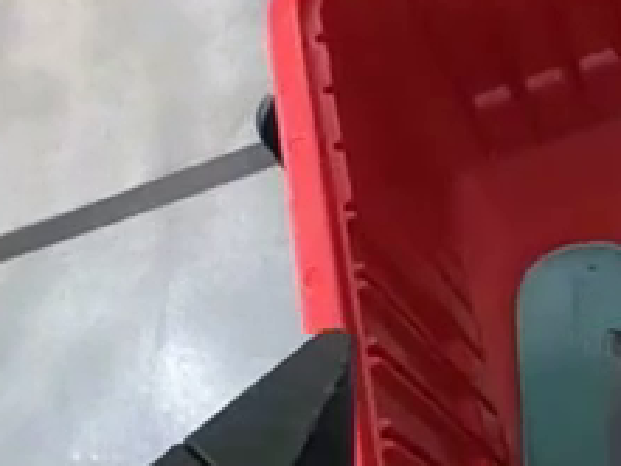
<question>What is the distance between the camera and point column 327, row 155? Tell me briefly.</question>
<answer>Point column 327, row 155 has a depth from the camera of 399 mm.</answer>
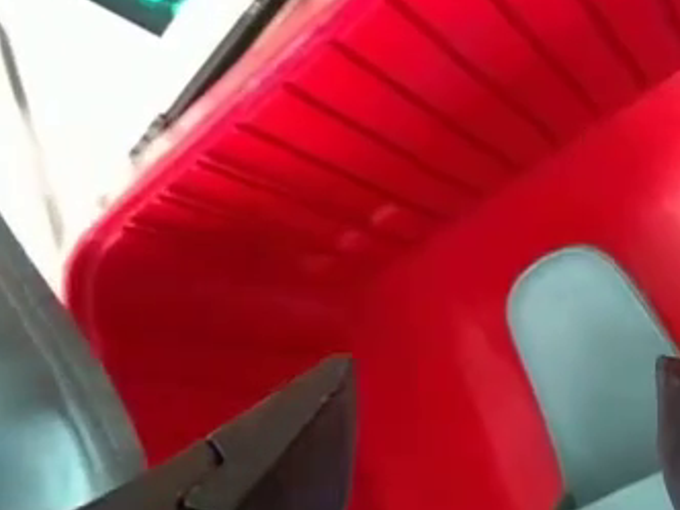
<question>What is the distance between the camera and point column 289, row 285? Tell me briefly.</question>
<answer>Point column 289, row 285 has a depth from the camera of 479 mm.</answer>
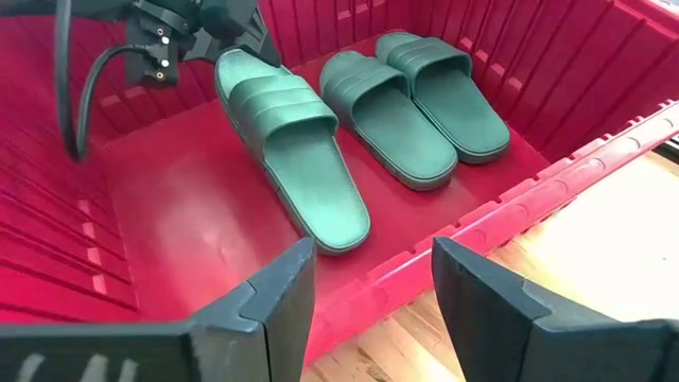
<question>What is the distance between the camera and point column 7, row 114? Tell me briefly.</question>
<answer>Point column 7, row 114 has a depth from the camera of 256 mm.</answer>
